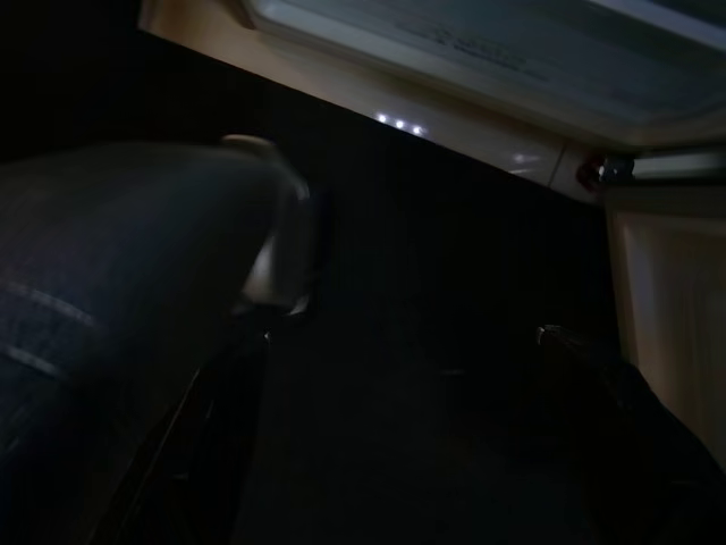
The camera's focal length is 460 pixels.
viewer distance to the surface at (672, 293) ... 0.45 m
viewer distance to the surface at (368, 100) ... 0.52 m
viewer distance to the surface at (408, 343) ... 0.56 m
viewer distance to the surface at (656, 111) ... 0.40 m
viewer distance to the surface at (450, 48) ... 0.42 m
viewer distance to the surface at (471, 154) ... 0.53 m
